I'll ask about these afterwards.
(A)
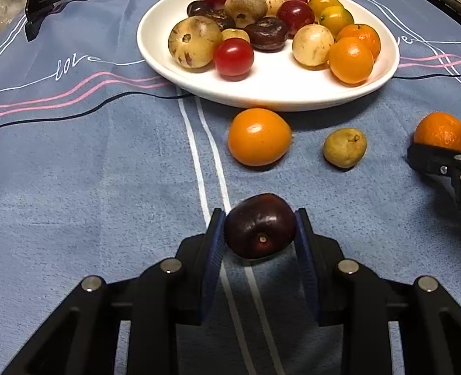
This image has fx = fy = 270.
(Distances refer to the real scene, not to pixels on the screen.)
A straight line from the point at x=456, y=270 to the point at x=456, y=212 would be 4 centimetres long.
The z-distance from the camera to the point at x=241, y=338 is 12 centimetres.
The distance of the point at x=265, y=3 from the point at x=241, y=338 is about 27 centimetres.
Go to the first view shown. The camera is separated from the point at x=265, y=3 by 22 centimetres.
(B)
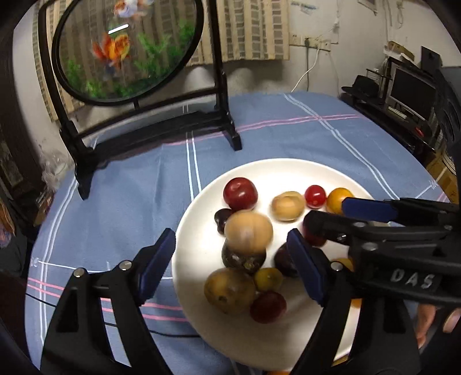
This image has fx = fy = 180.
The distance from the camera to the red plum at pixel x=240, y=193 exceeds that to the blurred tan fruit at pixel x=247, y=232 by 5 centimetres.
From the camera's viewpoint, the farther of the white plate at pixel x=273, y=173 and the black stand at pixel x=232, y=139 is the black stand.
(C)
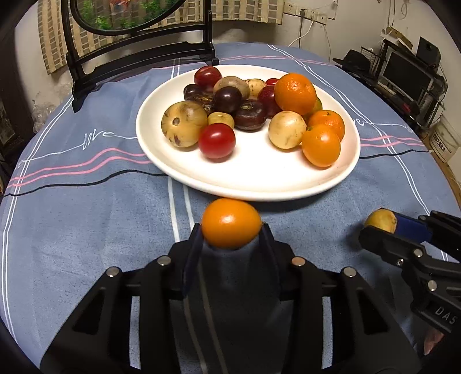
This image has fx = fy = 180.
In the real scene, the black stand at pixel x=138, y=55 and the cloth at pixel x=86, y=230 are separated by 39 centimetres, point to point.
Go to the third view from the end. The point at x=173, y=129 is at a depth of 18 centimetres.
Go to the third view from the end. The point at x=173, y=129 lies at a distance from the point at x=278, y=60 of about 12 centimetres.
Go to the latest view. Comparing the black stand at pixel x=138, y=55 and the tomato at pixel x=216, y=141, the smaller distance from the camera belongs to the tomato.
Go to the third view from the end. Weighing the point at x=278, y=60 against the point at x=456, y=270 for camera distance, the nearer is the point at x=456, y=270.
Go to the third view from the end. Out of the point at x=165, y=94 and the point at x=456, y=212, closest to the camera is the point at x=456, y=212.
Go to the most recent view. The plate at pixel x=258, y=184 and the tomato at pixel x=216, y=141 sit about 5 centimetres from each other.
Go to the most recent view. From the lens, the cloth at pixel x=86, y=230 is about 12 centimetres away.
